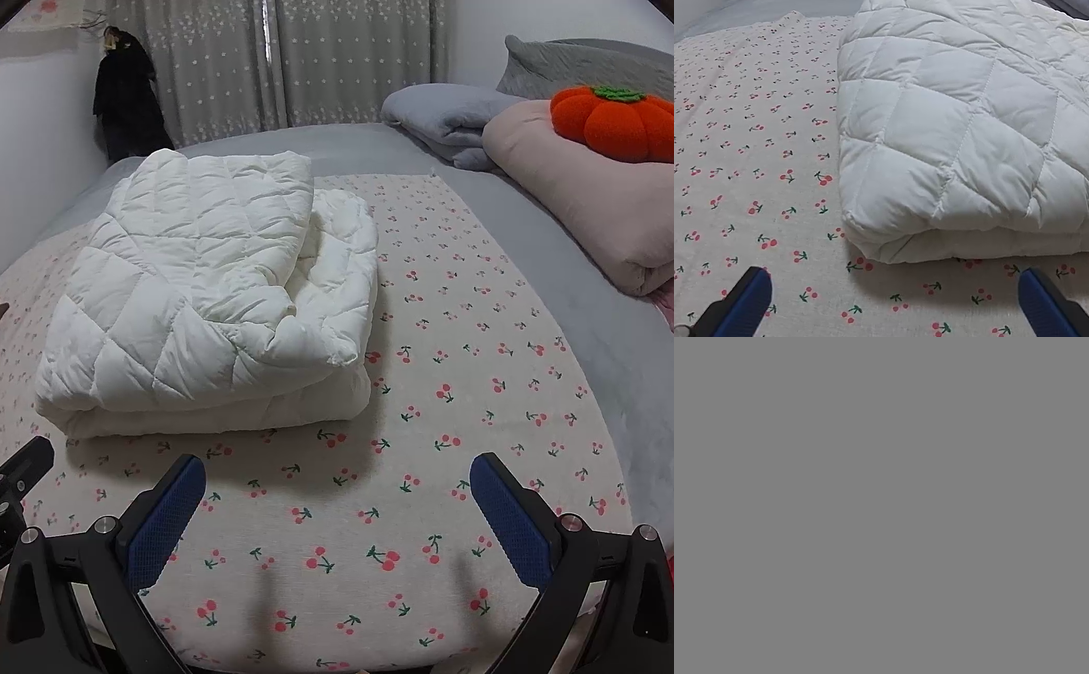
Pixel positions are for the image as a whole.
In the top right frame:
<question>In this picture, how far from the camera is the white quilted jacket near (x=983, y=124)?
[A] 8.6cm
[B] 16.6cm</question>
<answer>[B]</answer>
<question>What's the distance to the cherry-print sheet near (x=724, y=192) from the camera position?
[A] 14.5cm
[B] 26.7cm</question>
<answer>[B]</answer>
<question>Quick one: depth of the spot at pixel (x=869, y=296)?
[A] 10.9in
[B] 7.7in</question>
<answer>[B]</answer>
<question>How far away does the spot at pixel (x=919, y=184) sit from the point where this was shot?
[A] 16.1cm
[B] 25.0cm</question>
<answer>[A]</answer>
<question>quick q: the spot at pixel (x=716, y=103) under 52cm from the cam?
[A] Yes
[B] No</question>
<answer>[A]</answer>
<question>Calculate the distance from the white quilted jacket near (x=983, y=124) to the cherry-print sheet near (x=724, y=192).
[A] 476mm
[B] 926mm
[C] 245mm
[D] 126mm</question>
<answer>[C]</answer>
